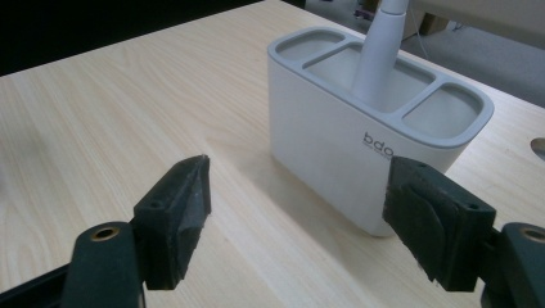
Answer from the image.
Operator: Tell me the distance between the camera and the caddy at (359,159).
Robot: 18.7 centimetres
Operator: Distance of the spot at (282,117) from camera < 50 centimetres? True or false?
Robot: true
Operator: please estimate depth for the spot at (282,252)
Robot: 22.1 centimetres
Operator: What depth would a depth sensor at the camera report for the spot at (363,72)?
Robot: 19.3 centimetres
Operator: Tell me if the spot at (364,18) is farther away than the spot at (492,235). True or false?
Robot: true
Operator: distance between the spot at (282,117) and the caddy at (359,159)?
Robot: 7.5 centimetres
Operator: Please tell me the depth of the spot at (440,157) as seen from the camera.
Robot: 14.9 centimetres
